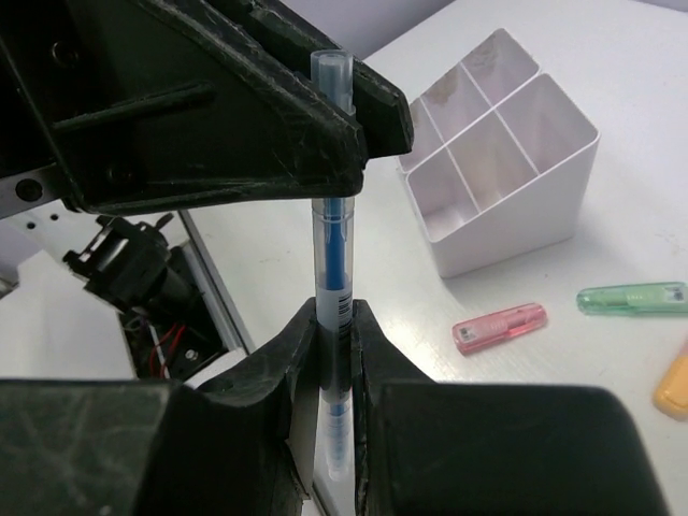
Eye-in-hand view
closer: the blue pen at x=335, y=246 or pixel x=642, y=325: The blue pen at x=335, y=246.
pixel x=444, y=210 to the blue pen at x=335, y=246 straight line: 39.5 cm.
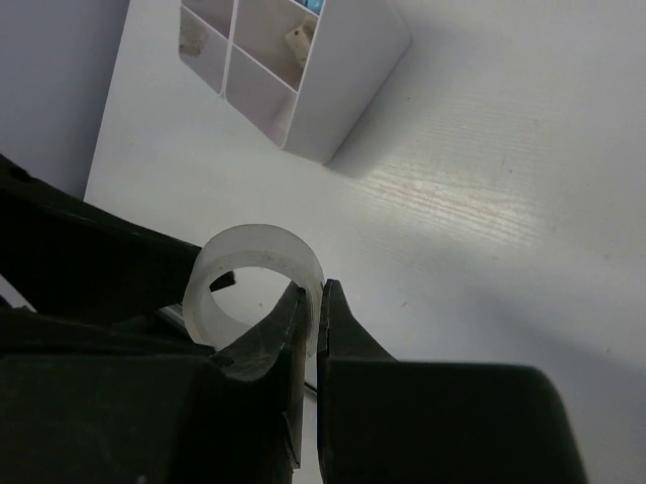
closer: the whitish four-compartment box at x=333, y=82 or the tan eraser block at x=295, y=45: The whitish four-compartment box.
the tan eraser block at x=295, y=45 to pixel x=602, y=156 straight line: 26.6 cm.
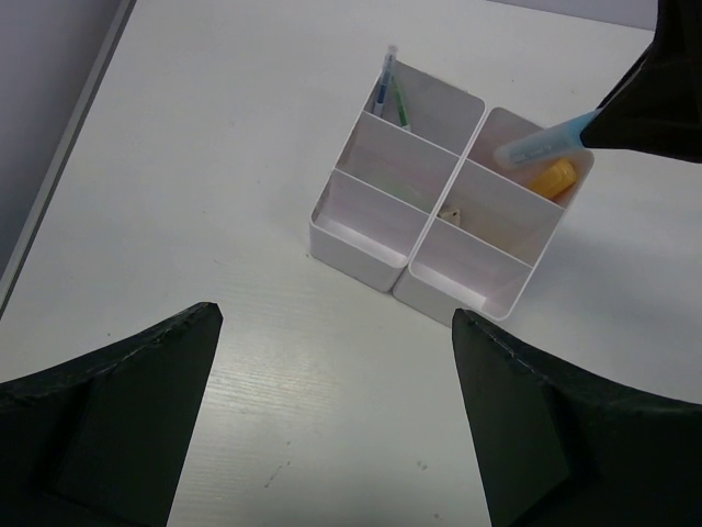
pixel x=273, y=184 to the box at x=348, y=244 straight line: 13.8 cm.
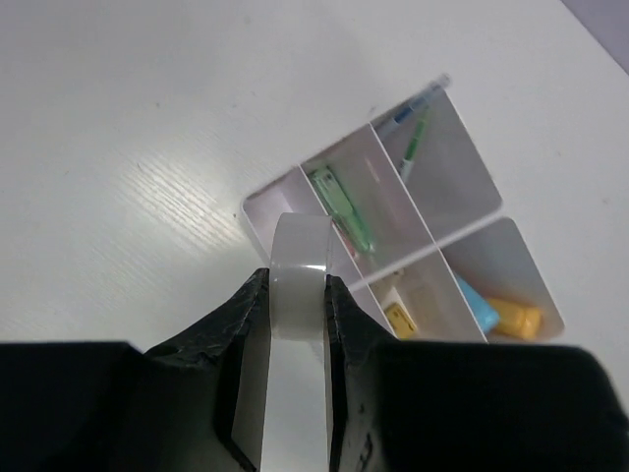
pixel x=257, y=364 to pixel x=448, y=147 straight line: 21.5 cm.
